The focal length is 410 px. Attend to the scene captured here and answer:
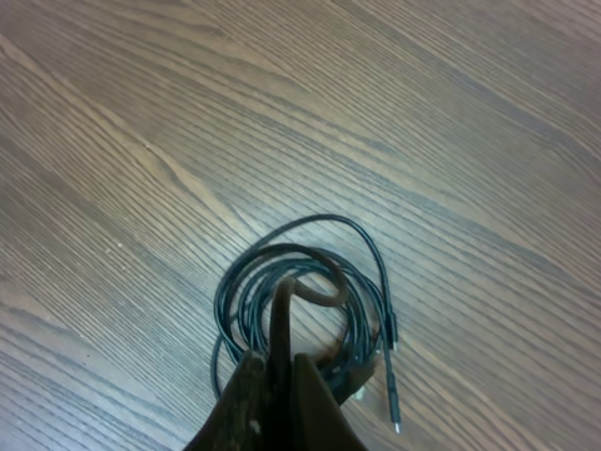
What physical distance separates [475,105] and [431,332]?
199 mm

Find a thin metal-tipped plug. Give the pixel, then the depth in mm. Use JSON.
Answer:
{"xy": [392, 404], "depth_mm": 324}

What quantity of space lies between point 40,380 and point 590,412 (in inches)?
17.48

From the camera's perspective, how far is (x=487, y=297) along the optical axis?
1.107 ft

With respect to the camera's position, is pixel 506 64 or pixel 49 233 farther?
pixel 506 64

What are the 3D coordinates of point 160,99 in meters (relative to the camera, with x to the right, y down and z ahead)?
(-0.124, -0.111, 0.354)

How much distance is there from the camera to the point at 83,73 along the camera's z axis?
35.6 cm

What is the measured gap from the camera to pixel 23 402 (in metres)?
0.321

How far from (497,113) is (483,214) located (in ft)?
0.299

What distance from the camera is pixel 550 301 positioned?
1.109ft

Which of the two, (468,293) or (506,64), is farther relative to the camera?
(506,64)

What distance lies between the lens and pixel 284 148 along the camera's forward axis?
0.350 m

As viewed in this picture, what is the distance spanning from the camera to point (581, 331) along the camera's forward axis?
13.20 inches

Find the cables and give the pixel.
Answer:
(298, 295)

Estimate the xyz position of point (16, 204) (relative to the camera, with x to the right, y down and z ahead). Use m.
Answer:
(-0.245, -0.018, 0.341)

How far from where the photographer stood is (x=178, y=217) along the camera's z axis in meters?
0.341

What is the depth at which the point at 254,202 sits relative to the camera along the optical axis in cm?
34.4

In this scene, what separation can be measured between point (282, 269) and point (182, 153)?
0.133 metres
